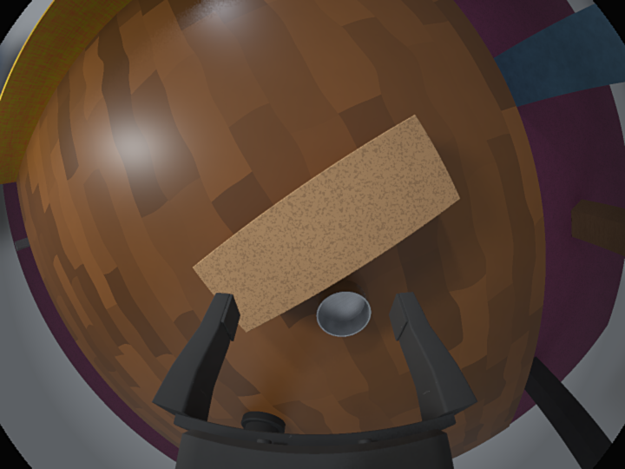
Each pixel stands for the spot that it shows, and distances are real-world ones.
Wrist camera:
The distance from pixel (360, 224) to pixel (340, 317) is 14.5 centimetres.
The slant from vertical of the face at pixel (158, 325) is 90°.
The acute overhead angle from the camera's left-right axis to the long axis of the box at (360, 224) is 34°.
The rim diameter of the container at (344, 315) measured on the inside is 5.9 centimetres.
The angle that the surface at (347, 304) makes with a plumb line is 90°.
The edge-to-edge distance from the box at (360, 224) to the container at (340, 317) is 2.4 centimetres.
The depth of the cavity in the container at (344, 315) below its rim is 2.9 centimetres.
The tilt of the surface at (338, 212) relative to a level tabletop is 0°.
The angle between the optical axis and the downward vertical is 13°.
